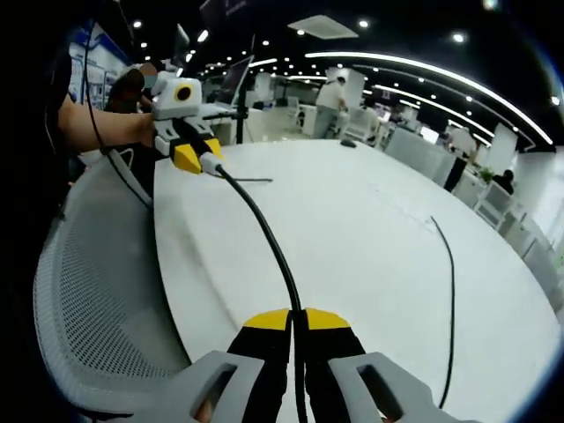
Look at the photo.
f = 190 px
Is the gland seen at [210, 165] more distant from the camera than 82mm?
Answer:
yes
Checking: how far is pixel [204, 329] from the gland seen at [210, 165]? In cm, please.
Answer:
about 19.1cm
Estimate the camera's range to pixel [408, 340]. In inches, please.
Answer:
about 7.0in
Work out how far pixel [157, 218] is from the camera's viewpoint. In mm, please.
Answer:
about 296mm
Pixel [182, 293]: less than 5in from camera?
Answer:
no
